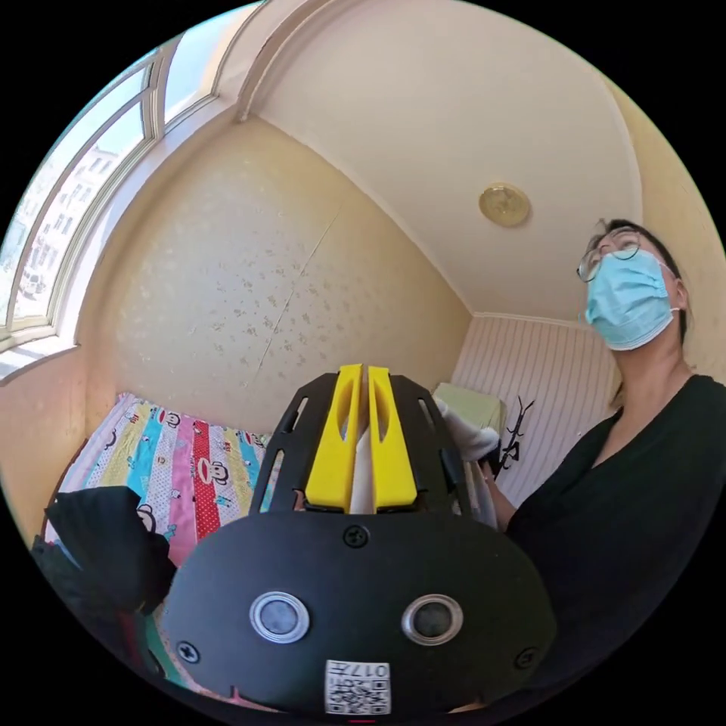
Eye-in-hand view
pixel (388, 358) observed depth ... 1.88m
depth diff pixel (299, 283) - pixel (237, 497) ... 0.63m
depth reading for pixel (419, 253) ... 1.85m
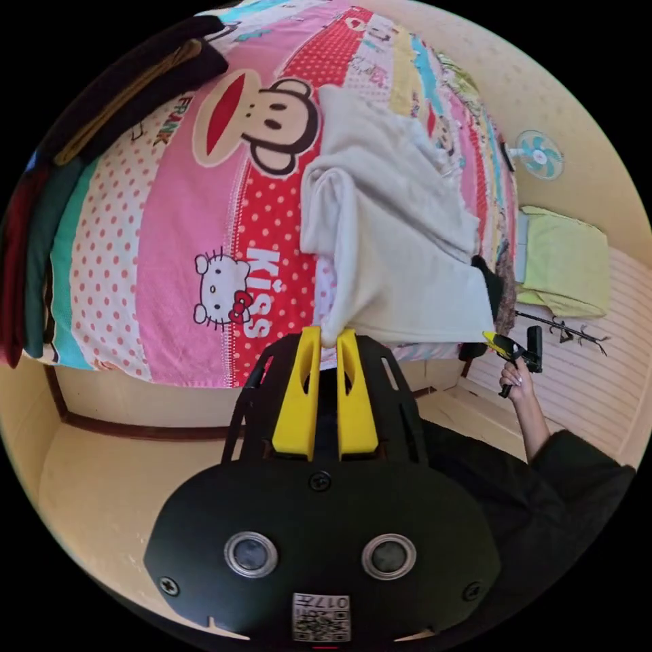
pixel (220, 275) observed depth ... 0.16m
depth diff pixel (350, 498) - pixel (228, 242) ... -0.11m
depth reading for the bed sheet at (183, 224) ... 0.13m
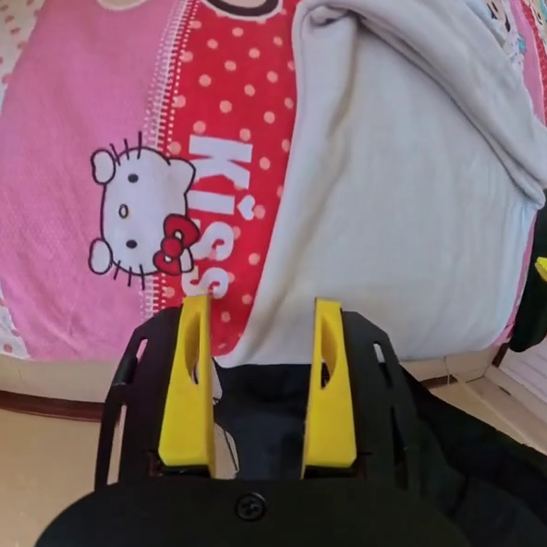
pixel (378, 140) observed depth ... 0.14m
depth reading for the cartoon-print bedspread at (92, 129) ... 0.10m
